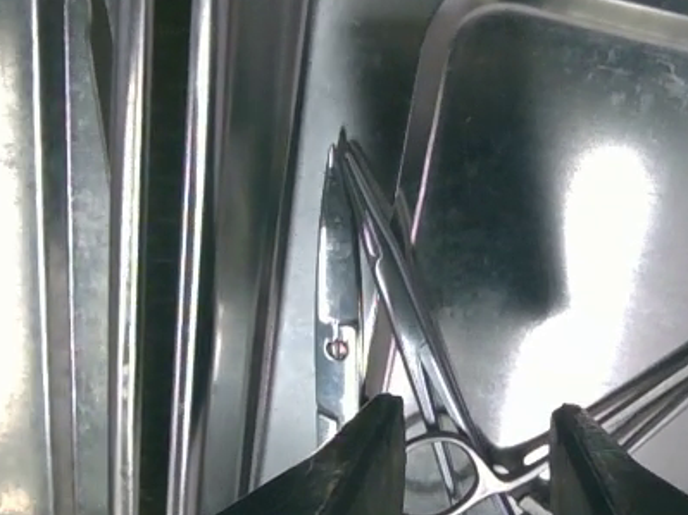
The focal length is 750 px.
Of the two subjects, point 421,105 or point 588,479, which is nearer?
point 588,479

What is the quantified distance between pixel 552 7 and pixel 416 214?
0.166 feet

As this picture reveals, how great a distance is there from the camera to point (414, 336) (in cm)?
17.3

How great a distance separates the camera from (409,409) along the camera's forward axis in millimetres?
179

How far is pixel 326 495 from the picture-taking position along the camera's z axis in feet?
0.306

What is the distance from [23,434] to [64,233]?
5.5 centimetres

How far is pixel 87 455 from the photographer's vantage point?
0.644 feet

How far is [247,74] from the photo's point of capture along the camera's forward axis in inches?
6.19

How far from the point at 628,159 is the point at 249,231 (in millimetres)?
84

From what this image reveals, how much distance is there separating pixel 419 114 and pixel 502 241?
0.033 meters

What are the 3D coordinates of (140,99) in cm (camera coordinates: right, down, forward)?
(-2.8, -2.2, 11.7)

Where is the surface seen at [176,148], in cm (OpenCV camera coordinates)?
(-2.4, -1.6, 11.9)

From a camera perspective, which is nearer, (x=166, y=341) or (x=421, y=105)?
(x=166, y=341)

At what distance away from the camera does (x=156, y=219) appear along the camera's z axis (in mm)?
123

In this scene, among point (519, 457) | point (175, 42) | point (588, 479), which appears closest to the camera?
point (588, 479)

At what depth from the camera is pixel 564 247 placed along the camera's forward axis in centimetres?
16.2

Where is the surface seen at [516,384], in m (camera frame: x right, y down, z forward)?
(0.042, 0.031, 0.175)

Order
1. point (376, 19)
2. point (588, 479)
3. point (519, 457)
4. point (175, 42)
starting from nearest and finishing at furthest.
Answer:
point (588, 479), point (175, 42), point (376, 19), point (519, 457)

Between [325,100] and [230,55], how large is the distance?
2.0 centimetres

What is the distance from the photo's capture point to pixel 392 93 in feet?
0.515

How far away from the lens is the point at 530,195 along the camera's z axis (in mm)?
160

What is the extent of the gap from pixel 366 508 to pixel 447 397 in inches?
3.23

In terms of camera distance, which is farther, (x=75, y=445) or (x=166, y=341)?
(x=75, y=445)
